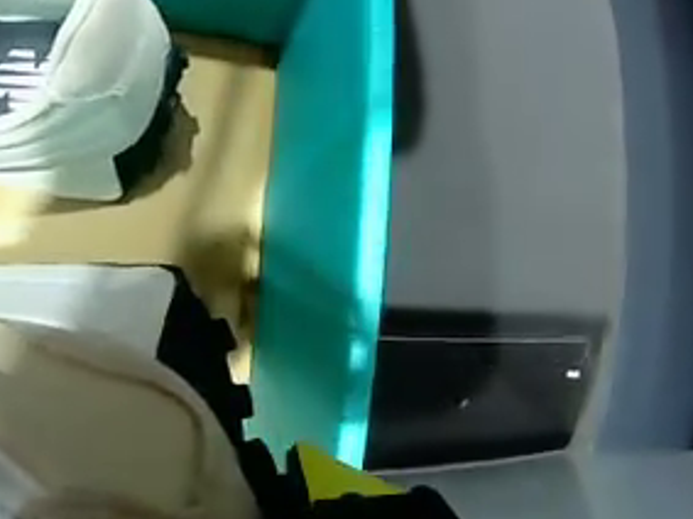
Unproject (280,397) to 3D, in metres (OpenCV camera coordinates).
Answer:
(-0.027, 0.059, 0.213)

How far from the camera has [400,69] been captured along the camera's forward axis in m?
0.301

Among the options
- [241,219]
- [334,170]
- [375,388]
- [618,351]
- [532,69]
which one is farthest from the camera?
[618,351]

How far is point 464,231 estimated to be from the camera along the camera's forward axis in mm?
319

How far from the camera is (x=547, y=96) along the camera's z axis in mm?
342

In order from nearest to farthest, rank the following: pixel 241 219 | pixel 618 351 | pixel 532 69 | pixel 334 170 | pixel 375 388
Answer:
pixel 334 170 < pixel 241 219 < pixel 375 388 < pixel 532 69 < pixel 618 351

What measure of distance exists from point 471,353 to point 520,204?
0.103 meters

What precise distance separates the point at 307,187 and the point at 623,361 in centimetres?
32.6

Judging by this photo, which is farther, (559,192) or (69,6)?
(559,192)

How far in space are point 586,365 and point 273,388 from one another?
0.260 meters

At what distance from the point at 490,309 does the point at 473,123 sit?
119 mm

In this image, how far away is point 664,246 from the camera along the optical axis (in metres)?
0.396

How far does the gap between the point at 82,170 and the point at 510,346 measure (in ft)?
0.914

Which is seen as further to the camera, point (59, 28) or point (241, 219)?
point (241, 219)

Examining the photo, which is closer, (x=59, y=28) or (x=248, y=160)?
(x=59, y=28)

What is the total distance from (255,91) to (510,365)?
0.238m

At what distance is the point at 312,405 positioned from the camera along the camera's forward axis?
0.171m

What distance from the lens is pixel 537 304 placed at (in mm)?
342

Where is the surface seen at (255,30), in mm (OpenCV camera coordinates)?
(-44, -119, 247)

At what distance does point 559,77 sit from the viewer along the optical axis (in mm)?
346

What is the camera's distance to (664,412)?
1.340ft

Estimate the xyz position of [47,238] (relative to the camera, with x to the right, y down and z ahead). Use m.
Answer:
(-0.150, -0.011, 0.231)

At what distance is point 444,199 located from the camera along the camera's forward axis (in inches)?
12.33
